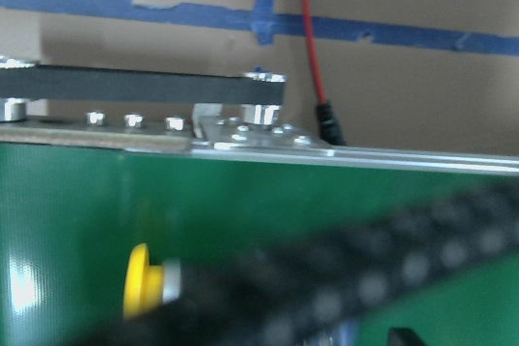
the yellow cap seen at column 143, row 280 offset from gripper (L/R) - left by 3.7 cm
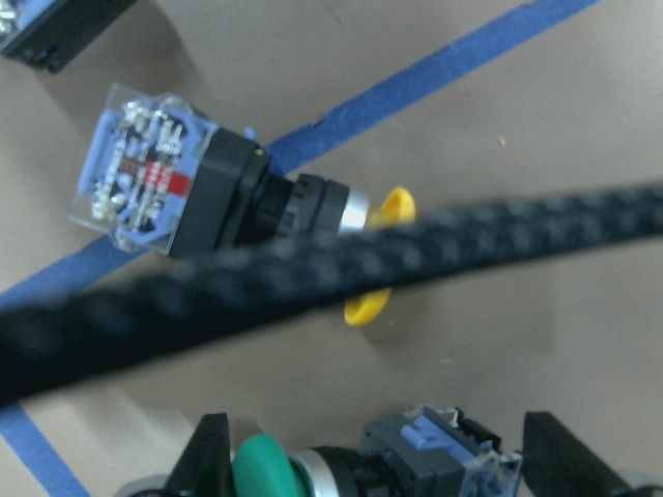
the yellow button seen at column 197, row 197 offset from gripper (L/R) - left by 4.3 cm
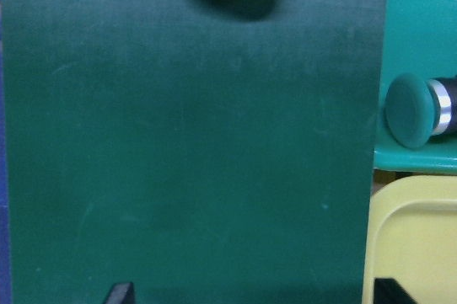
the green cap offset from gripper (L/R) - right by 8.3 cm
